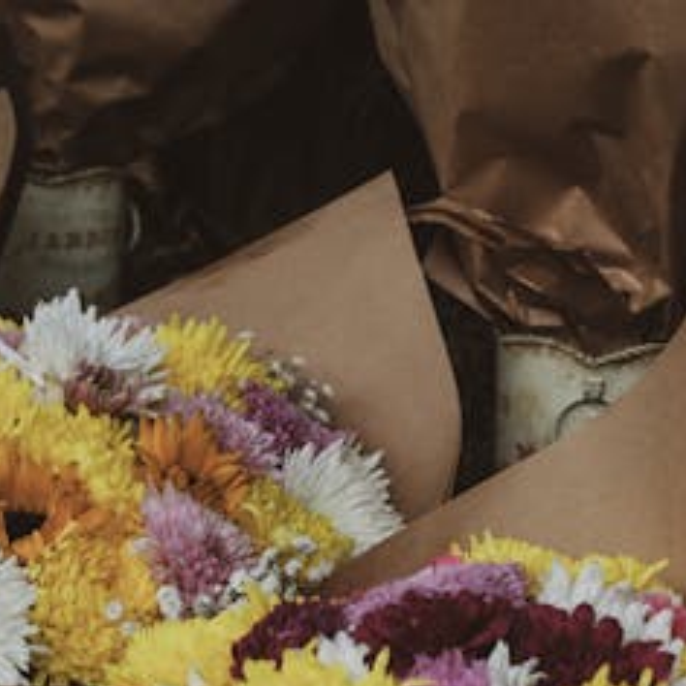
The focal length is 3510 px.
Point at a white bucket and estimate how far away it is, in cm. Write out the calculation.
Position in the image: (553, 390)
Endpoints: (495, 417), (658, 344)
Apparent size = sqrt((658 - 495)^2 + (417 - 344)^2) = 179 px
Actual size ≈ 9.8 cm
Depth = focal length * actual size / apparent size = 3510 * 9.8 / 179 = 192.2 cm
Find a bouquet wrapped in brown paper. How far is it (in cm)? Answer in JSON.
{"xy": [638, 489], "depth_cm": 160.4}
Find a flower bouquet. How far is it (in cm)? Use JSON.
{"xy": [446, 664], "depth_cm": 141.8}
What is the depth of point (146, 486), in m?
1.627
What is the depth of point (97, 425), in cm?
164.4
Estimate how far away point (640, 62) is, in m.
1.774
